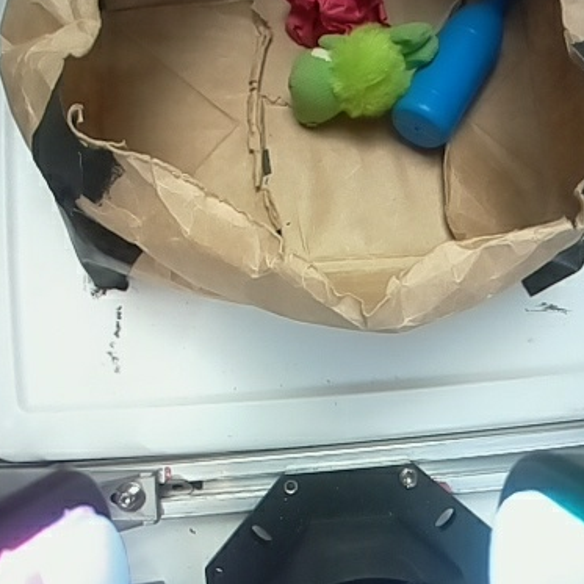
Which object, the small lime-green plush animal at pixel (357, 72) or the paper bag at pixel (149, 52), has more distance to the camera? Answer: The paper bag.
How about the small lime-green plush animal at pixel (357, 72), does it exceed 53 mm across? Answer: No.
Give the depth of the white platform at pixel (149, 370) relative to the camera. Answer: 27.9 cm.
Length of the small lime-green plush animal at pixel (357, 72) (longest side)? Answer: 7.2 cm.
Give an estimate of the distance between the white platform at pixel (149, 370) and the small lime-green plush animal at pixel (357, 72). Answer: 18.6 cm.
